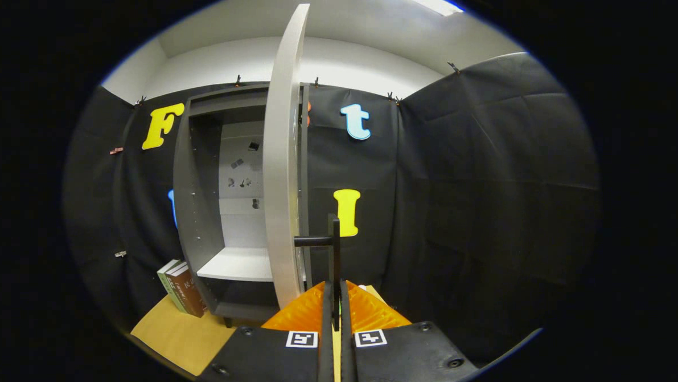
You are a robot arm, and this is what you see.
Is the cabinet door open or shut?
The cabinet door is open.
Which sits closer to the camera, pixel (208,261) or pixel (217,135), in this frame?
pixel (208,261)
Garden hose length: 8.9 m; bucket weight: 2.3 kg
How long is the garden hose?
8.9 m
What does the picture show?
A robot gripper's wide-angle view shows a cabinet in front of black cloth decorated with large colourful letters, with a few books nearby.
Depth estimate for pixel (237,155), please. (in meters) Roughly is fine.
0.26
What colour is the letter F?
The letter F is yellow.
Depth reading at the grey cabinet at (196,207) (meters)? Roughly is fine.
0.19
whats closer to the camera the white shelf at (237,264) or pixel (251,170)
white shelf at (237,264)
